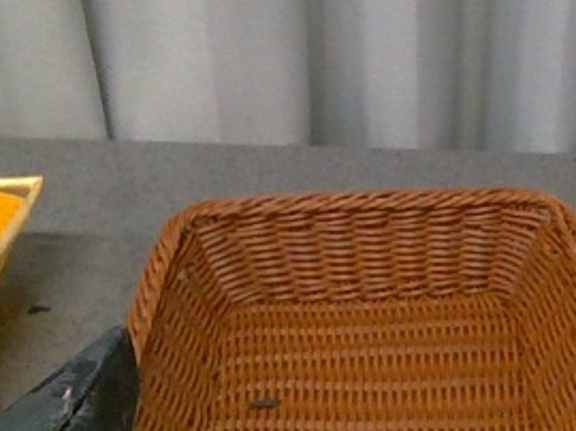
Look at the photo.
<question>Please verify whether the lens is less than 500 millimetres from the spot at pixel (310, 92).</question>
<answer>no</answer>
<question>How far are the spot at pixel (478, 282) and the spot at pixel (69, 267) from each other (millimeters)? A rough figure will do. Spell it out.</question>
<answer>two hundred seventy-seven millimetres</answer>
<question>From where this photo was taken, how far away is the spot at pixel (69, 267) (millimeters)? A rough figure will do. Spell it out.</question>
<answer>six hundred four millimetres</answer>
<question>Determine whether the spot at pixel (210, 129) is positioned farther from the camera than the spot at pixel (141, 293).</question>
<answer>yes</answer>
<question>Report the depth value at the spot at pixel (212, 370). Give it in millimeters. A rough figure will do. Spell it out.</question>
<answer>four hundred eighty-six millimetres</answer>
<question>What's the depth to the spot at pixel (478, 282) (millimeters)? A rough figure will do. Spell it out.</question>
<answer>five hundred twenty-one millimetres</answer>
